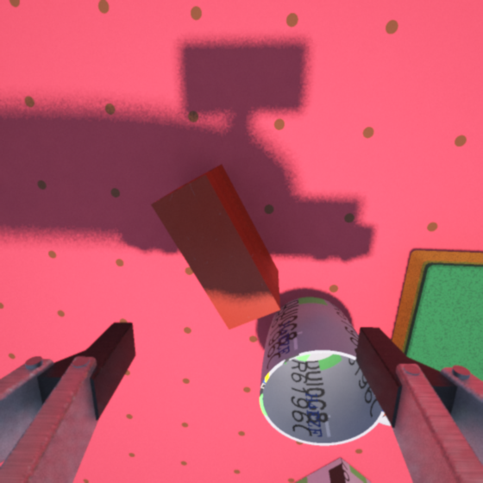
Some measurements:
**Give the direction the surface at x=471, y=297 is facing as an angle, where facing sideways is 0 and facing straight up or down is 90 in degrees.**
90

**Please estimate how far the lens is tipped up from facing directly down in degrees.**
21

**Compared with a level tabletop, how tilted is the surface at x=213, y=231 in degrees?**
0

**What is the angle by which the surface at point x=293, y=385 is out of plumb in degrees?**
7

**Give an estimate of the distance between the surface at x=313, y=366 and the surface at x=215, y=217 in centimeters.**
15.5

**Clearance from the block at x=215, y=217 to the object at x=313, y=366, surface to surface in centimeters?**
2.1

